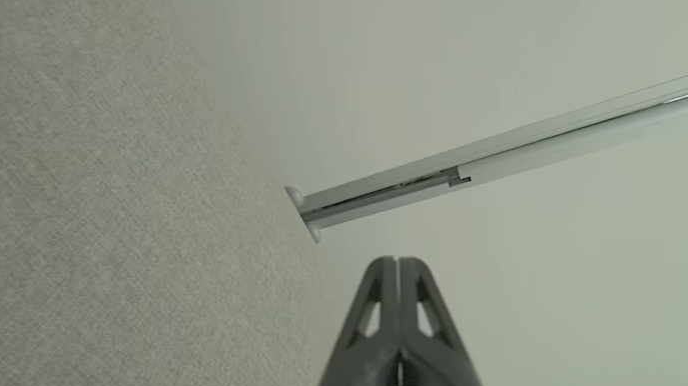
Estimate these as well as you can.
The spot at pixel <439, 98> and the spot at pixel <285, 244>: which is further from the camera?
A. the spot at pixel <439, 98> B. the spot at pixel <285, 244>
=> A.
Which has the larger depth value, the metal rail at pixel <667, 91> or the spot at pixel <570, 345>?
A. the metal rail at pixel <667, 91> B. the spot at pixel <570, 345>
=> B.
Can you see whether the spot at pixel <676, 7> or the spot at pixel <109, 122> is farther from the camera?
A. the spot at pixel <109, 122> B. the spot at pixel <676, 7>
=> B.
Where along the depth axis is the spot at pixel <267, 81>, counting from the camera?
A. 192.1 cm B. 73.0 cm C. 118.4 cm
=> B.
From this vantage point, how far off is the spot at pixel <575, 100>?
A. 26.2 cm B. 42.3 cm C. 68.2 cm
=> C.
